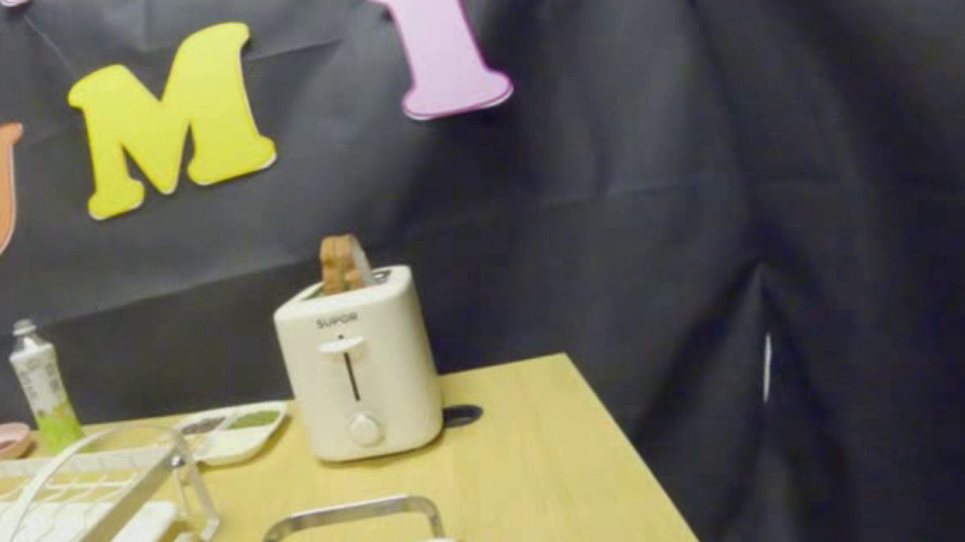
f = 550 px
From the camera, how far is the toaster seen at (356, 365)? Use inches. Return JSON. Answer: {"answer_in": 18.1}
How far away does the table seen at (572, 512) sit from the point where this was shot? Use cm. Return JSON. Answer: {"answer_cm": 32.6}
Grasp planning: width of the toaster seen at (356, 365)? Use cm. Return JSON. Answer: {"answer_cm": 12.2}
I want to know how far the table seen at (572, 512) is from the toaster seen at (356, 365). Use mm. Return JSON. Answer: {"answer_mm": 224}
